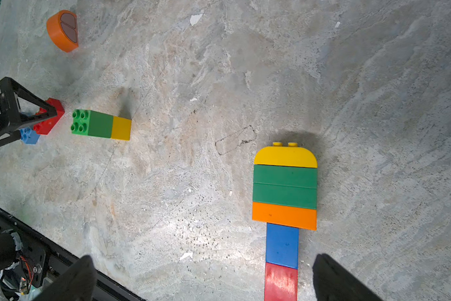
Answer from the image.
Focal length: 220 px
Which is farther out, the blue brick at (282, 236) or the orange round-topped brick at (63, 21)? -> The orange round-topped brick.
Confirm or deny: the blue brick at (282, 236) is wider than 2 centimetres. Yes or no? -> Yes.
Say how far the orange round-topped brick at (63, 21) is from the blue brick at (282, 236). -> 48.1 centimetres.
